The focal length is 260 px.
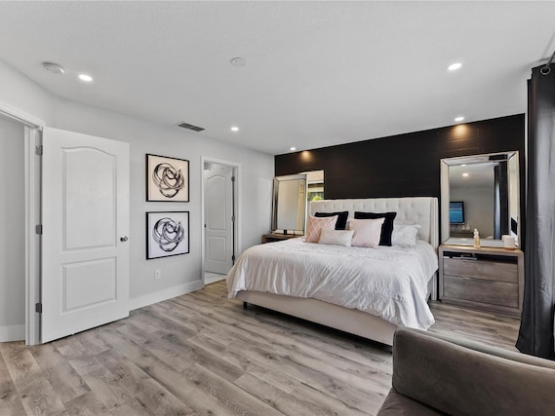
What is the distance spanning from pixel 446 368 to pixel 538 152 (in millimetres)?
2117

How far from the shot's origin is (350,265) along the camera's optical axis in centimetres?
246

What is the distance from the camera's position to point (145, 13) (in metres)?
1.58

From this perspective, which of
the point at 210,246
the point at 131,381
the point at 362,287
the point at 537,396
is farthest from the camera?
the point at 210,246

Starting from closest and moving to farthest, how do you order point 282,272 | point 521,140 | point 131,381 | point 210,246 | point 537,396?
point 537,396 → point 131,381 → point 282,272 → point 521,140 → point 210,246

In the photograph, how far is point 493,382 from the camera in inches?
37.3

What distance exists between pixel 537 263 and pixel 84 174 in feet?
14.1

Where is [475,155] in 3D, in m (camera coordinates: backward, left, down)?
(-3.63, -2.75, -0.73)

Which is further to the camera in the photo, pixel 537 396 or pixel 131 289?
pixel 131 289

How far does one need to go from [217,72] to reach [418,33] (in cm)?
158

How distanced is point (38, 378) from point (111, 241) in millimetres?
1375

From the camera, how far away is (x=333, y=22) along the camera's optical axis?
5.53 feet

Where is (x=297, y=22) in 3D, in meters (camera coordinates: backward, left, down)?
(-1.68, -0.13, -1.21)

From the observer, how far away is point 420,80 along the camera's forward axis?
8.02 feet

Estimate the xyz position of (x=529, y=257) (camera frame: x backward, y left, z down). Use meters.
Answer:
(-2.21, -2.12, 0.42)

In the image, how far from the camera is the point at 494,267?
320 cm

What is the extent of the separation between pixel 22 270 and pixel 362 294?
10.9 ft

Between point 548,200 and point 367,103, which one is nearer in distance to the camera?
point 548,200

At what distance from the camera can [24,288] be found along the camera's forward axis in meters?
2.53

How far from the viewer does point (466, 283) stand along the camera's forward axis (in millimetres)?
3352

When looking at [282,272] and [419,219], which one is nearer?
[282,272]

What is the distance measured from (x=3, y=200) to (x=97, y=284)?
3.95 ft

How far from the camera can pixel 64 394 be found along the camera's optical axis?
1.75 meters
